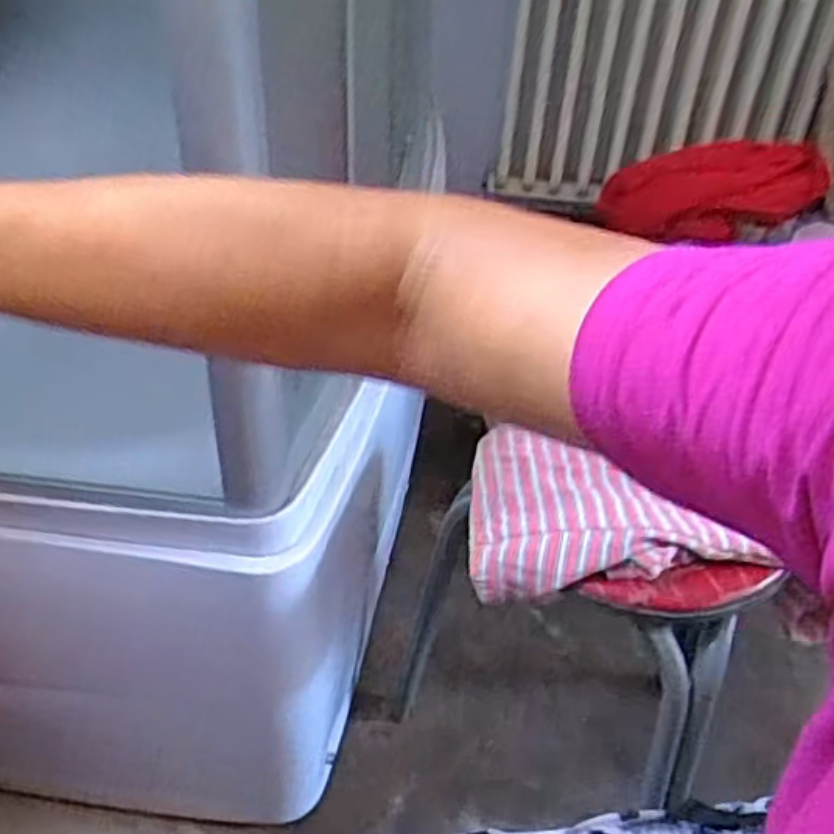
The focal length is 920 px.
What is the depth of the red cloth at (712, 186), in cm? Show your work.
Edge pixels: (600, 192), (827, 192)
True size ≈ 36.1 cm
Apparent size = 827 - 600 = 227 px
Depth = focal length * true size / apparent size = 920 * 36.1 / 227 = 146.3 cm
